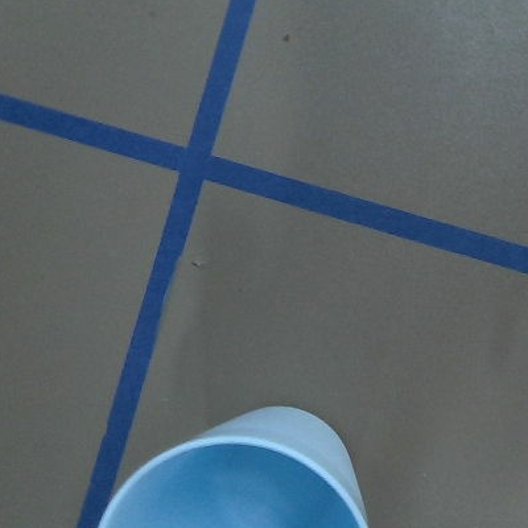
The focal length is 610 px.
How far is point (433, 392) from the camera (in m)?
0.240
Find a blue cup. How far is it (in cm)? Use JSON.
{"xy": [246, 515], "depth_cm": 24.3}
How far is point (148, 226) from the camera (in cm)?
24.1
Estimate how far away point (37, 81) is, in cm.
24.1
